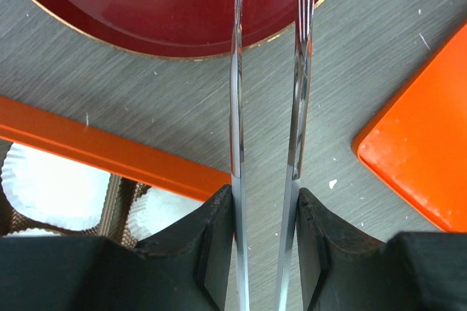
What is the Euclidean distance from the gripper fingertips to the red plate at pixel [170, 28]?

6.4 inches.

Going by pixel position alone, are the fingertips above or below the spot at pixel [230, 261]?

Above.

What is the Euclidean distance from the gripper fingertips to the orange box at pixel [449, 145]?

8.9 inches.

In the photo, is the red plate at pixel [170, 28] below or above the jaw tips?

Above.

